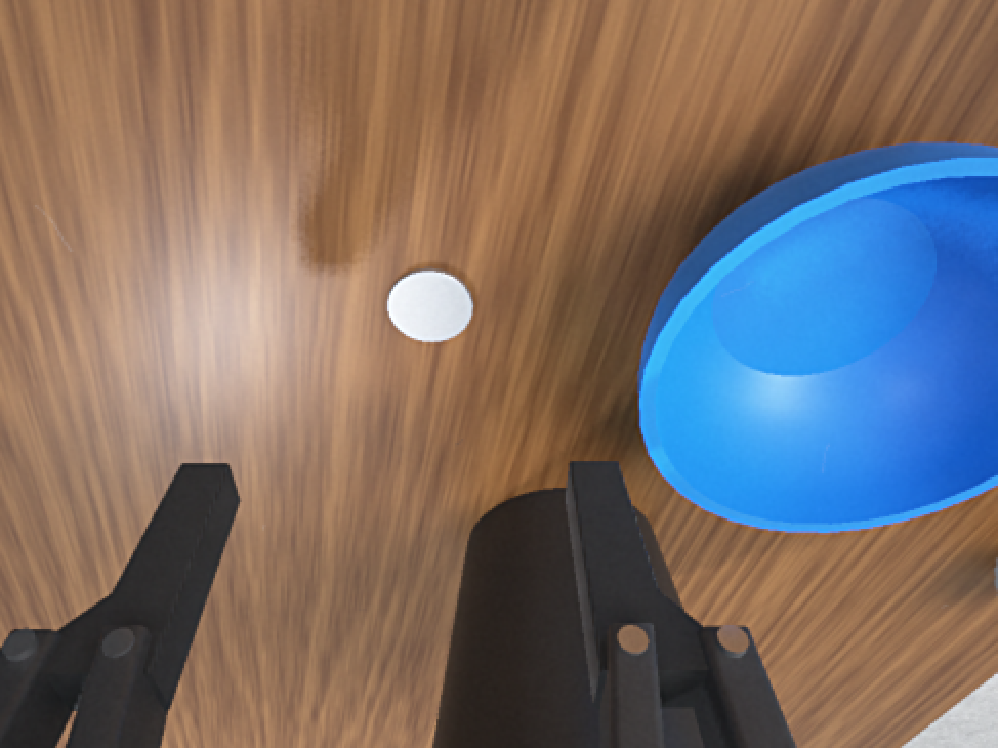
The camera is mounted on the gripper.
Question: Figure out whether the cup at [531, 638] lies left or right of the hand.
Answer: Right.

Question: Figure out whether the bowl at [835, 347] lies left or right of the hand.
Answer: Right.

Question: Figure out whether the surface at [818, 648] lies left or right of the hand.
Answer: Right.

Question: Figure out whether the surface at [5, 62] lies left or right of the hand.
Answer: Left.

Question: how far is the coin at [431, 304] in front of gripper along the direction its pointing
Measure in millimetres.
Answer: Approximately 38 millimetres.

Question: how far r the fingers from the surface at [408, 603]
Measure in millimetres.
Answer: It measures 117 millimetres.

